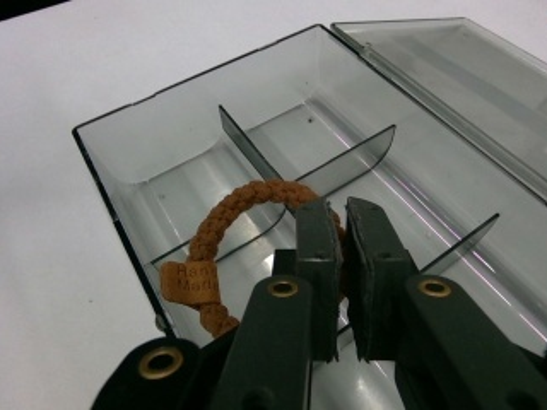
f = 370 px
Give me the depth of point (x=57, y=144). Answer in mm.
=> roughly 214 millimeters
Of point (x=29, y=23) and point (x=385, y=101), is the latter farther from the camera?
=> no
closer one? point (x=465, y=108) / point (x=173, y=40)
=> point (x=465, y=108)
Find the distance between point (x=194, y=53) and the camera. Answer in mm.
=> roughly 249 millimeters
